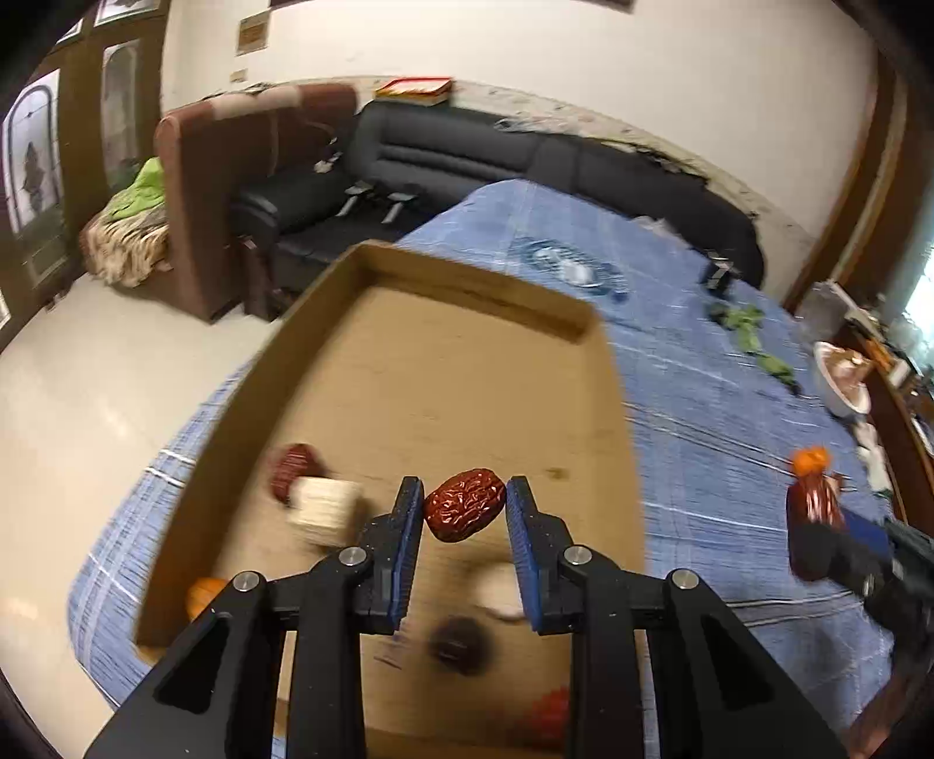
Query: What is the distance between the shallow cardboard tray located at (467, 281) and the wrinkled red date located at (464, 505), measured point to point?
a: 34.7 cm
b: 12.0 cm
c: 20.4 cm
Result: c: 20.4 cm
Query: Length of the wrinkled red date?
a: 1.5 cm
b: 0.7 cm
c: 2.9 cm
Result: c: 2.9 cm
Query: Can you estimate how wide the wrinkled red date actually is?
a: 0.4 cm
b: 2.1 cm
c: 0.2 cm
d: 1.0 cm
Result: b: 2.1 cm
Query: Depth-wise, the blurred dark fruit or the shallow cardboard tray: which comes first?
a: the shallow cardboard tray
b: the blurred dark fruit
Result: b: the blurred dark fruit
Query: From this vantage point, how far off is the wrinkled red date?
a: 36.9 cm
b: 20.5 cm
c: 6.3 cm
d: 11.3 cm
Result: d: 11.3 cm
